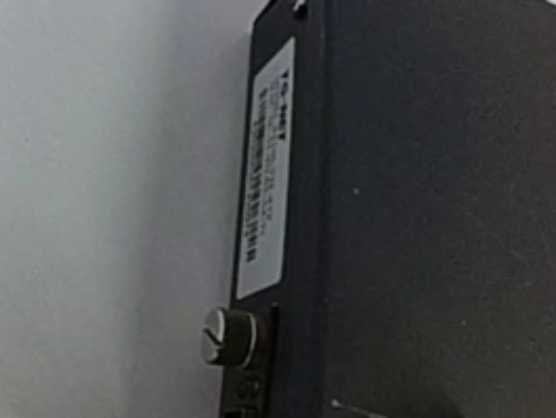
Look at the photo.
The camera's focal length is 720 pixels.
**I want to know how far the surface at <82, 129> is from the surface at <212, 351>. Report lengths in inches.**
2.2 inches

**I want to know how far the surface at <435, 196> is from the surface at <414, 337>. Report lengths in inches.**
1.0 inches

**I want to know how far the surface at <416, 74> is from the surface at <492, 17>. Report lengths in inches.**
1.1 inches

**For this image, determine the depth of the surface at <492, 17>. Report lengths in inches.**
5.6 inches

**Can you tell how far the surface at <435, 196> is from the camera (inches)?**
4.8 inches

